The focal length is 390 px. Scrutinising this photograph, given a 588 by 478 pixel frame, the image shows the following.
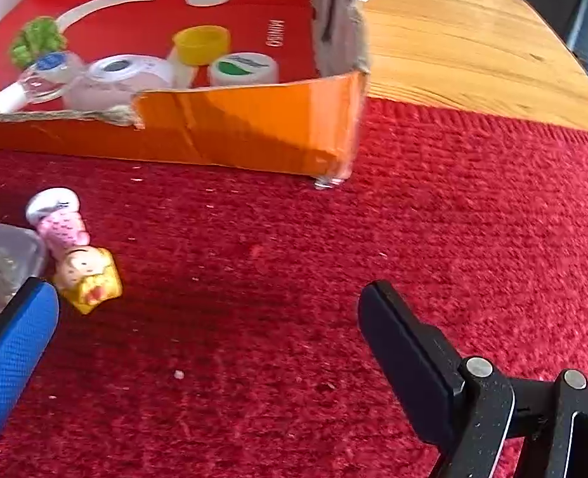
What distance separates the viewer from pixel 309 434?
113mm

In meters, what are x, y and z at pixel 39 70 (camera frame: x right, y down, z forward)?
(-0.127, -0.083, 0.154)

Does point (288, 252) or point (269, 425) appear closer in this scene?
point (269, 425)

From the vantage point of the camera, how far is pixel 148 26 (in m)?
0.217

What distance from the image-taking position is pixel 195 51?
18.5cm

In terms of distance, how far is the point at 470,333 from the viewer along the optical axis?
13.5 centimetres

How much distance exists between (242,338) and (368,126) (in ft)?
0.385

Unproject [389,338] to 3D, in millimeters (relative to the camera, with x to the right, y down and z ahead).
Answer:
(25, 25, 96)

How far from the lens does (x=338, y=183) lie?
6.42 inches

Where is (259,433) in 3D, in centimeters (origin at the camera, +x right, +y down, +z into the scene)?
(-0.8, 6.1, 11.1)

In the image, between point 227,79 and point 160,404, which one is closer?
point 160,404

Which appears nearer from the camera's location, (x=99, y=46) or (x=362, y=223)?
(x=362, y=223)

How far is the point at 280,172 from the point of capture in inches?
6.42

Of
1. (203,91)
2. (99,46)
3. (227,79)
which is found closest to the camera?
(203,91)

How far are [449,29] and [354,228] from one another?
0.219 meters

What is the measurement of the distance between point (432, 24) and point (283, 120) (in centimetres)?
22.5

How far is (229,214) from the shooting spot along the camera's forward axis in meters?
0.150

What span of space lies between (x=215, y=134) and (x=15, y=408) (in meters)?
0.119

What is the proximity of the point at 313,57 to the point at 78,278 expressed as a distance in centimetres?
16.8

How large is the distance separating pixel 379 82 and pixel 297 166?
99 mm

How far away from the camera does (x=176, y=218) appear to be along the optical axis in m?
0.147

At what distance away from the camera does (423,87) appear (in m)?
0.215

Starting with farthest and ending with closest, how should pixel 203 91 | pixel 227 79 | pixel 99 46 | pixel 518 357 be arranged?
1. pixel 99 46
2. pixel 227 79
3. pixel 518 357
4. pixel 203 91
